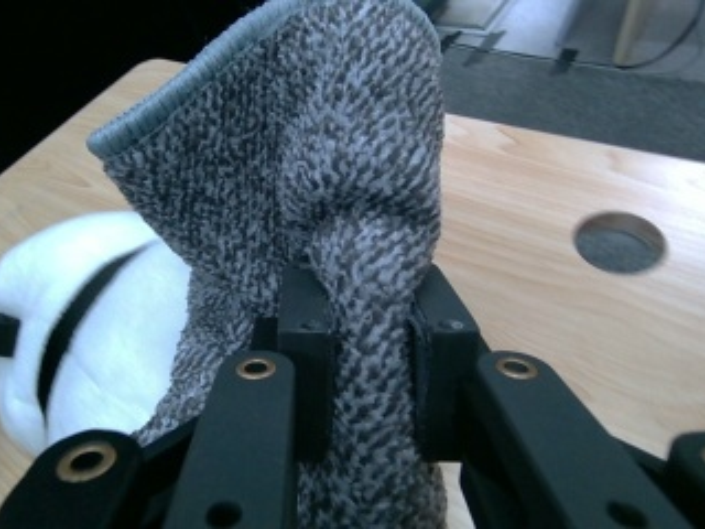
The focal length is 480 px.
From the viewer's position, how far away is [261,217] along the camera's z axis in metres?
0.09

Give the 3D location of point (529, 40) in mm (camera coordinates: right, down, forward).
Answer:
(568, -721, 1581)

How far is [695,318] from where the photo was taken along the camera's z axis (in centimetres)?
26.8

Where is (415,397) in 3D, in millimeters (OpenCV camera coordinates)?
(10, 22, 80)

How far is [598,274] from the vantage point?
0.29m

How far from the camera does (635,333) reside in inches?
10.55

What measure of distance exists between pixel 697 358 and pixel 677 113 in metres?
1.29

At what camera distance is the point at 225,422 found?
59 mm

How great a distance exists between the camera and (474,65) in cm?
156.3

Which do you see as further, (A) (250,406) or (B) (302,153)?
(B) (302,153)

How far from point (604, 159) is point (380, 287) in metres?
0.32

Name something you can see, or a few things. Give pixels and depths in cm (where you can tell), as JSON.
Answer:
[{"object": "grey cloth", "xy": [316, 188], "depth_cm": 8.3}, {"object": "panda plush", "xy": [89, 320]}]

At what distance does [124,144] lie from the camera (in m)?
0.09

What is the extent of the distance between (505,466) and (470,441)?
0.046 ft

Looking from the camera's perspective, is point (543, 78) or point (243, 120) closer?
point (243, 120)

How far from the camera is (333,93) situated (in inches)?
3.29

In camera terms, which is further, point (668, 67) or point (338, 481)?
point (668, 67)

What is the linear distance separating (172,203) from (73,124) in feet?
1.73
